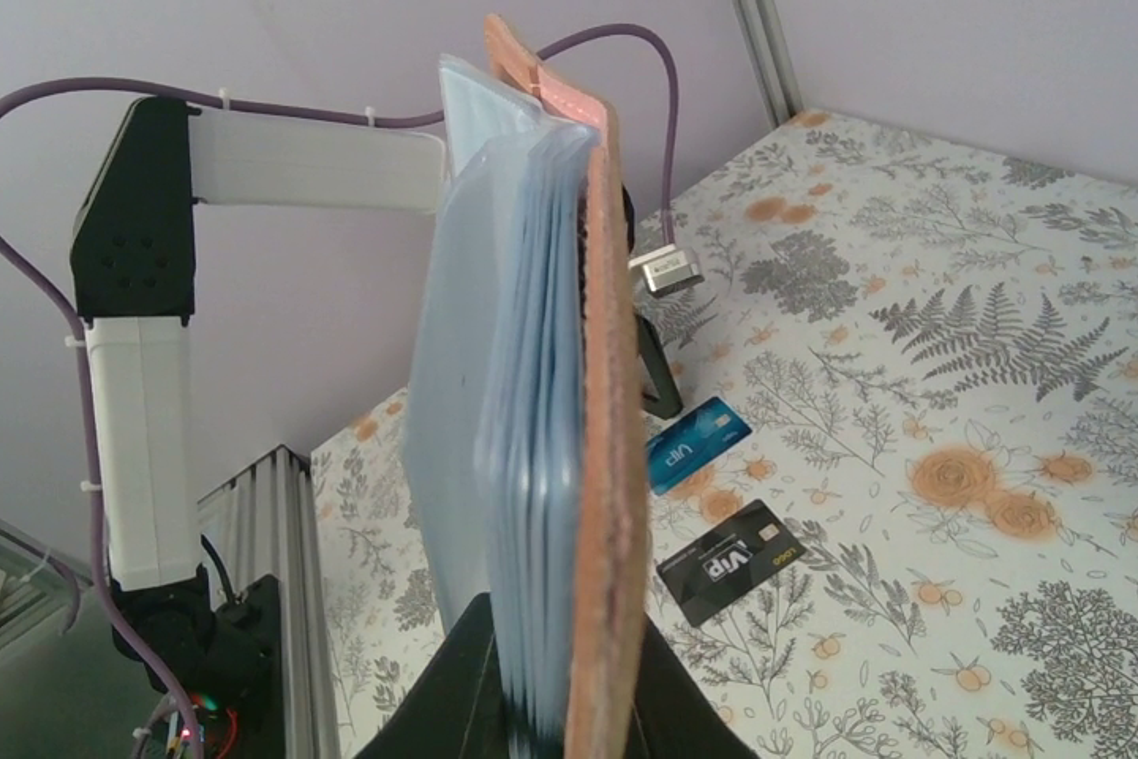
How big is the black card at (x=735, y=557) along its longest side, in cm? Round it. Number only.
8
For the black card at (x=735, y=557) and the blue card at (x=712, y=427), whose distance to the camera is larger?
blue card
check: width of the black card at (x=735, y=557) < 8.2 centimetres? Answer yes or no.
yes
